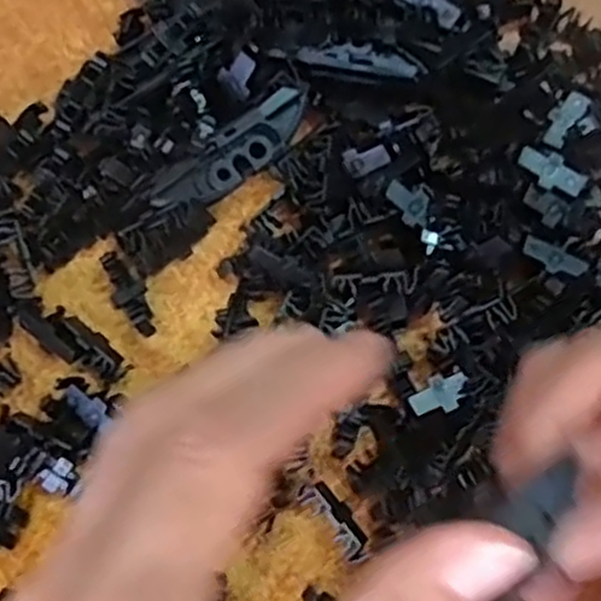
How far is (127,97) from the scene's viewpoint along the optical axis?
316 millimetres

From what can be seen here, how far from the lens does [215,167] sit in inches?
12.21

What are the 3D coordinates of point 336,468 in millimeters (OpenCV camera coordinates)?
(13, 61, 291)

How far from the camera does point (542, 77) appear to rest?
12.93 inches

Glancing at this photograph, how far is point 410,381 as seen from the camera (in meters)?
0.299

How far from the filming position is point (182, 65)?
1.033 ft

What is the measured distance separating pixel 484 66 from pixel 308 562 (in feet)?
0.667

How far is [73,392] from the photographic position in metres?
0.294

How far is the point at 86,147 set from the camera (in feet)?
1.068

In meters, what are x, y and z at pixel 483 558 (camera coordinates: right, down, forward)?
(0.031, 0.043, 0.134)

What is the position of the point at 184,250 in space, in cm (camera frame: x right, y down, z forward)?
(-4.5, -1.9, 31.2)

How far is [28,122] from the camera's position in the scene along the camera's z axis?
12.79 inches

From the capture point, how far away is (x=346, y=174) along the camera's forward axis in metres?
0.314
